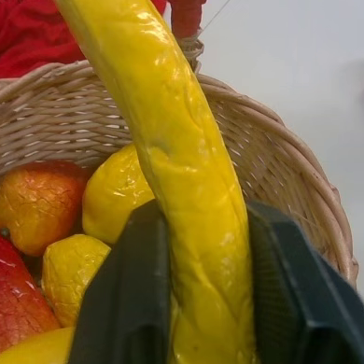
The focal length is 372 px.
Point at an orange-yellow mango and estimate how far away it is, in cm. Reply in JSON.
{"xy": [39, 204], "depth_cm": 20.8}
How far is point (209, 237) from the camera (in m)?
0.07
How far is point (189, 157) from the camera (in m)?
0.08
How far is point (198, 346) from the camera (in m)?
0.07
